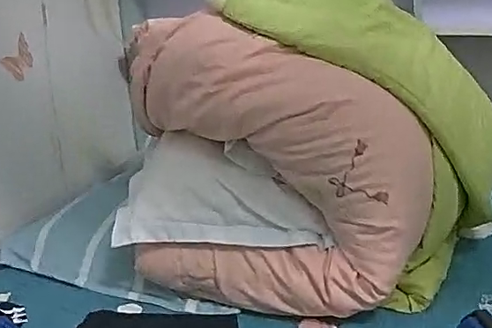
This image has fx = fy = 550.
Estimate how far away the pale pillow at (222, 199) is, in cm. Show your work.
Actual span ≈ 16.5 cm
Edges: (222, 244), (223, 144)
Span in the image = √((223 - 222)² + (244 - 144)²) = 100 px
Depth = focal length · actual span / span in the image = 550 · 16.5 / 100 = 90.8 cm
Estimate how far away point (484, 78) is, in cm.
121.8
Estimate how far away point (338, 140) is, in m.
0.772
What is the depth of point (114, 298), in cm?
90.7
